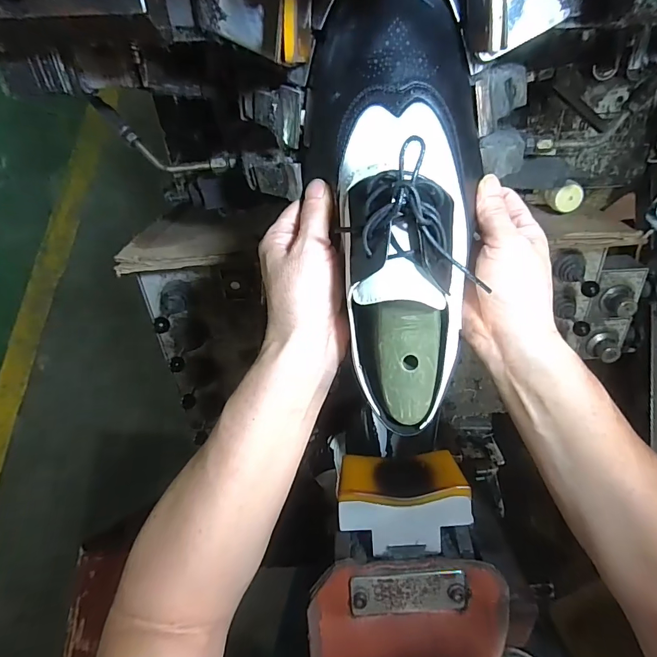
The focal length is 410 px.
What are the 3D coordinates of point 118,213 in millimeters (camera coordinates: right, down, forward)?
(-778, -445, 1596)

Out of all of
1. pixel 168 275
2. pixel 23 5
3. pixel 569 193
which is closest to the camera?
pixel 23 5

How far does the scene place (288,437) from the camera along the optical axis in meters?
0.290

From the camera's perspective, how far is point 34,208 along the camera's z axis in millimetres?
1820

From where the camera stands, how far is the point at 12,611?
1.624 m

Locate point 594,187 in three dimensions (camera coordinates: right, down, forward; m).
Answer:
(0.515, -0.272, 0.726)

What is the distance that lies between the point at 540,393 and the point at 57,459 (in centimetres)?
187.5

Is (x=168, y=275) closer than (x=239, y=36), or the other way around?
(x=239, y=36)

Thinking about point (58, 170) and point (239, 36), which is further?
point (58, 170)

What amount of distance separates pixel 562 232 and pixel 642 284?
20.1cm

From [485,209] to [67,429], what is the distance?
1841 millimetres

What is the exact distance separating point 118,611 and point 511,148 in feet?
1.462

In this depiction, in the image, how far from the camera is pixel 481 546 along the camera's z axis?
336 mm

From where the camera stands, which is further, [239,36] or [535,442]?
[535,442]

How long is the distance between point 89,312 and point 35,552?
2.970ft

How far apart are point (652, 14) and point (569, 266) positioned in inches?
14.46

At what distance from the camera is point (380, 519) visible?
316 millimetres

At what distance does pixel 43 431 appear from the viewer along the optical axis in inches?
64.58

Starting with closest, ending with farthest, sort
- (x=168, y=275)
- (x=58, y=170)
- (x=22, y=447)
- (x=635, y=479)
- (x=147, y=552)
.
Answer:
(x=635, y=479), (x=147, y=552), (x=168, y=275), (x=22, y=447), (x=58, y=170)

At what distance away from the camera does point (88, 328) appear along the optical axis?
1.639 m

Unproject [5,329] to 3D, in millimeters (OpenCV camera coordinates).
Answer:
(-1335, -9, 1844)

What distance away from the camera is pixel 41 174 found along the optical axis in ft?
5.862

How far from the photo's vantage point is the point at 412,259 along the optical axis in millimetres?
218
